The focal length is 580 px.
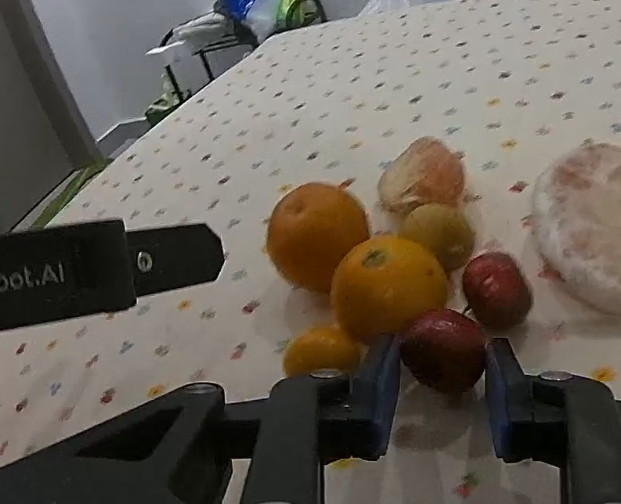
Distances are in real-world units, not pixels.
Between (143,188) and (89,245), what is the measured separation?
25.9cm

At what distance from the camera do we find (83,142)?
260.7 cm

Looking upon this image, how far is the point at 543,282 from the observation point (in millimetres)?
189

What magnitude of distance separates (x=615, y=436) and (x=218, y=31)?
6.638ft

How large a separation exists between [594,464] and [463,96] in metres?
0.287

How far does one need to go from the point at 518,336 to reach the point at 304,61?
358 mm

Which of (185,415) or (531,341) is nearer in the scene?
(185,415)

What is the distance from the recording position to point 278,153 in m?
0.345

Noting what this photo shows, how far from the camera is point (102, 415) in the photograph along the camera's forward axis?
0.722 ft

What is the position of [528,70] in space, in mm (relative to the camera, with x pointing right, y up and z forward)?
(126, 108, 317)

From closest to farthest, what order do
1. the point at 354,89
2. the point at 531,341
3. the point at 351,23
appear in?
the point at 531,341
the point at 354,89
the point at 351,23

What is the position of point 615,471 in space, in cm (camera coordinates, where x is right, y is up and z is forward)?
(3.6, -2.9, 6.3)

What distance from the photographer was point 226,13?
6.130 feet

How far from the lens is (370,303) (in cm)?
17.8

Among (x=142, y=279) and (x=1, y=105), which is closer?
(x=142, y=279)

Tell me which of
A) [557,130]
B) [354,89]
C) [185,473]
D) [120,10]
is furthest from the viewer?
[120,10]

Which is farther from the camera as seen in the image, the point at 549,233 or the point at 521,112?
the point at 521,112

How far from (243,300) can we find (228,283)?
17 mm

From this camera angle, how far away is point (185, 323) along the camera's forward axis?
0.247m

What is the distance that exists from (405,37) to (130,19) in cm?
217.6

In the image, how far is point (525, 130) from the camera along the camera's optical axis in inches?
10.66

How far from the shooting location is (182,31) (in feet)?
6.251

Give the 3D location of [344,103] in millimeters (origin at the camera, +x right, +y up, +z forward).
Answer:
(21, 95, 370)
